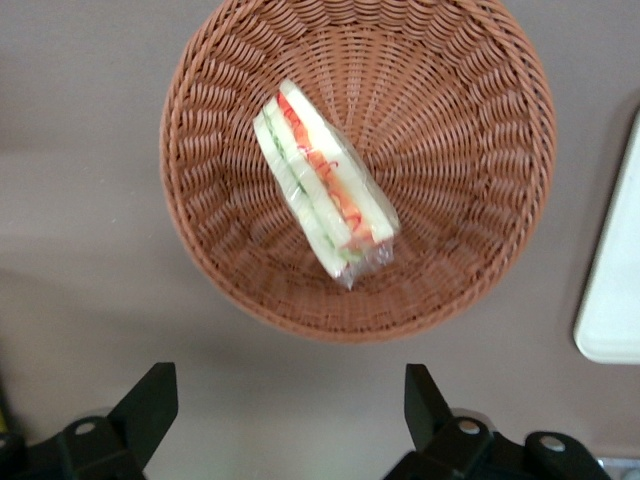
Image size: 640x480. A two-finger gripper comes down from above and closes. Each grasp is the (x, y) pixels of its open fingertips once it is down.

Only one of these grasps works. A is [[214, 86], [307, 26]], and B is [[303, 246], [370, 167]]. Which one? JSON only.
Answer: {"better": "B", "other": "misses"}

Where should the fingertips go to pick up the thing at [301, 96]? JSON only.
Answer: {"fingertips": [[286, 236], [382, 163]]}

